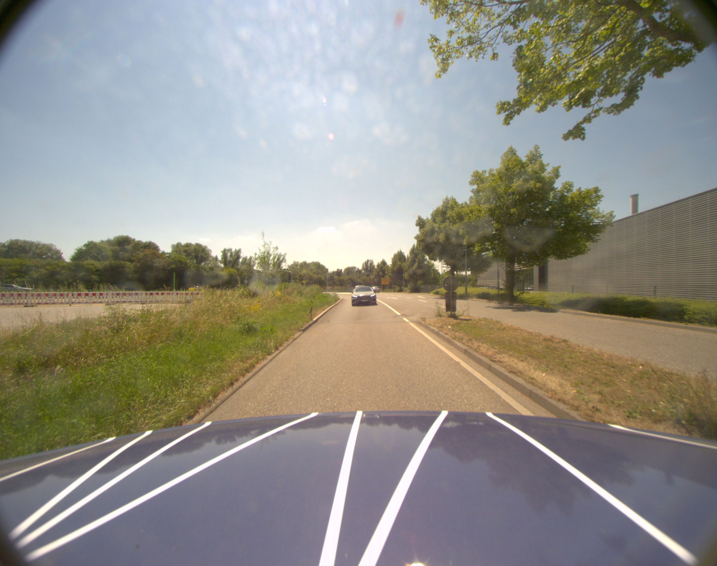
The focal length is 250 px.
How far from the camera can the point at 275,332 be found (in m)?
8.13

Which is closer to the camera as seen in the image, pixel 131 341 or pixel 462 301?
pixel 131 341

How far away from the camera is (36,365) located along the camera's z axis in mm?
3780

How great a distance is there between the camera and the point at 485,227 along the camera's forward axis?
14310 millimetres

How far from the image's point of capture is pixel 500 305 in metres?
15.5

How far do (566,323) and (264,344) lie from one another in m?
10.2

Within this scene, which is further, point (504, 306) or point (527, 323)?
point (504, 306)

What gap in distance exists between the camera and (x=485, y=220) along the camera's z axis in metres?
14.6

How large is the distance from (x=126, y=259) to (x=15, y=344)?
8851 cm

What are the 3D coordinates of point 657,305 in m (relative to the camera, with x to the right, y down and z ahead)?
(13.75, 0.91, 11.64)

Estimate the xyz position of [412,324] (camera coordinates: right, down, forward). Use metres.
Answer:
(2.12, 1.54, 10.17)

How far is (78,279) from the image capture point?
5231 centimetres

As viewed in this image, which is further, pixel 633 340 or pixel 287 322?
pixel 287 322

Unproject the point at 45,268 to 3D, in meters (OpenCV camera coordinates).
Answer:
(-62.11, -3.34, 49.69)

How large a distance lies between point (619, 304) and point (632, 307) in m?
0.85

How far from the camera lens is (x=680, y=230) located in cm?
1856

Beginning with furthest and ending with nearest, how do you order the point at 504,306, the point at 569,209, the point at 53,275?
the point at 53,275
the point at 504,306
the point at 569,209

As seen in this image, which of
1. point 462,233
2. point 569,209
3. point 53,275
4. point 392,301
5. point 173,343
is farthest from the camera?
point 53,275

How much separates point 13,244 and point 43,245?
5349 mm

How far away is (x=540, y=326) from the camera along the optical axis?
29.0ft

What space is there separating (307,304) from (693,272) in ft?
88.8

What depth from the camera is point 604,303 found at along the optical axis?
1396cm

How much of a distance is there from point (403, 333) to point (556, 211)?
1192 cm
